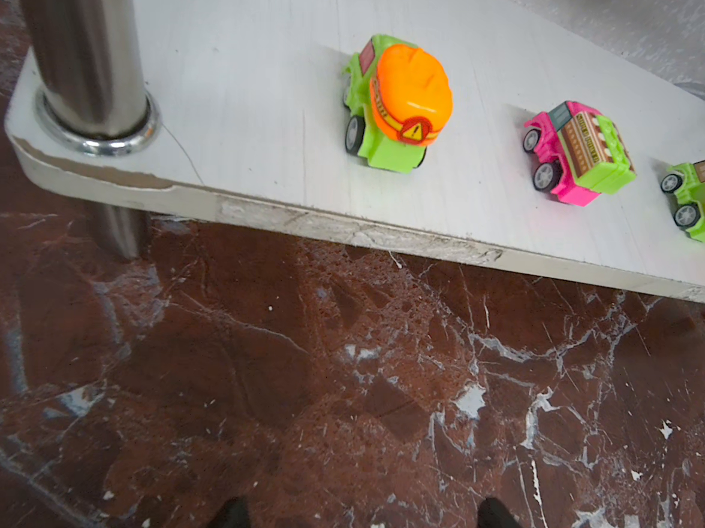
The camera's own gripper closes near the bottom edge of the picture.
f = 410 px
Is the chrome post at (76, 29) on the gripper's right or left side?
Left
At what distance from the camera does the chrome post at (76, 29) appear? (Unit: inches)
~3.5 inches
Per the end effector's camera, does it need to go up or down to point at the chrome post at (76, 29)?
Up
